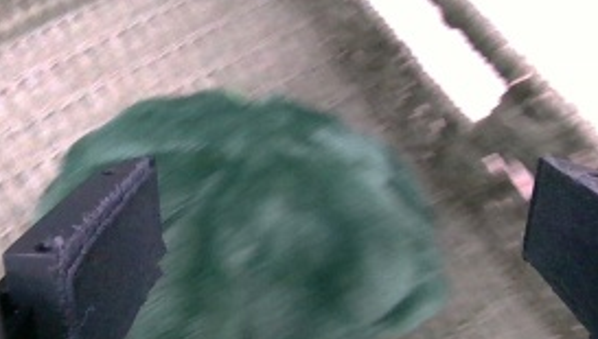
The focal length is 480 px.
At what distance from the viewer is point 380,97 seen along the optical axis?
24.3 cm

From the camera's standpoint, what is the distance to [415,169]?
0.772ft

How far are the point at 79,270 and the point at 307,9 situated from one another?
0.227 m

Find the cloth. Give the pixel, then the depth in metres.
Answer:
(277,252), 0.203 metres

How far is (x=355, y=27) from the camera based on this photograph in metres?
0.245

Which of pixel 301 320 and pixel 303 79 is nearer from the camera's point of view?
pixel 301 320

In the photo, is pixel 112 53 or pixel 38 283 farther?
pixel 112 53

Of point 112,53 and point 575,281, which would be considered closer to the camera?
point 575,281

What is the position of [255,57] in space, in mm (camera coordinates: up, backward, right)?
(62, -261, -24)

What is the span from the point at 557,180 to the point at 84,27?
0.869 ft

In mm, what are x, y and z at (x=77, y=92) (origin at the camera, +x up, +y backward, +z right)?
(42, -257, -120)

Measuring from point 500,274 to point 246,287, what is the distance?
116 millimetres

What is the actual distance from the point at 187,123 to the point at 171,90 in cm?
3.6

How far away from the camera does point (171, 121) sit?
23.2cm

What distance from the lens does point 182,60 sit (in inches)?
10.32

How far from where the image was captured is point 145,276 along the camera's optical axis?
0.095m

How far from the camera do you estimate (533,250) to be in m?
0.096

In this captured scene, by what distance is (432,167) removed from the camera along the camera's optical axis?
230 millimetres
